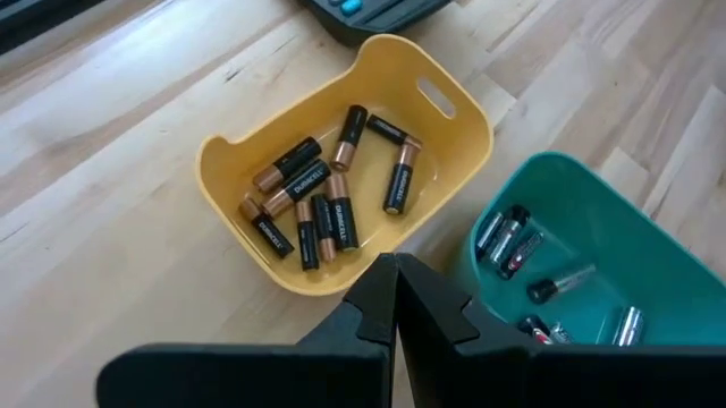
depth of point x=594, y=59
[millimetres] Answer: 340 mm
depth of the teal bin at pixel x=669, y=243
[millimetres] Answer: 217 mm
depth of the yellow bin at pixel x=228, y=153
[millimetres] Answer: 203 mm
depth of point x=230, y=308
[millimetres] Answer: 216 mm
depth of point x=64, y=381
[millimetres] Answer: 191 mm
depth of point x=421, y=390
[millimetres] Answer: 78 mm
